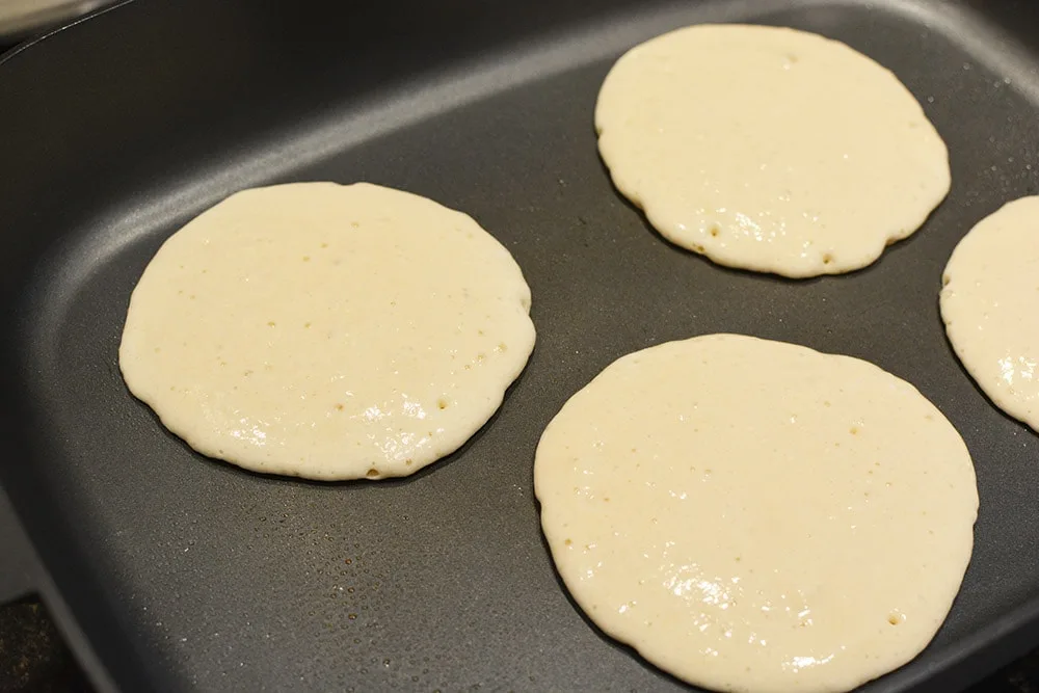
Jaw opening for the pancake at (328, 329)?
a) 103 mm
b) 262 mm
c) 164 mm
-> a)
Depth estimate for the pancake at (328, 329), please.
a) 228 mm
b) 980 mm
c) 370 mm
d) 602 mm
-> c)
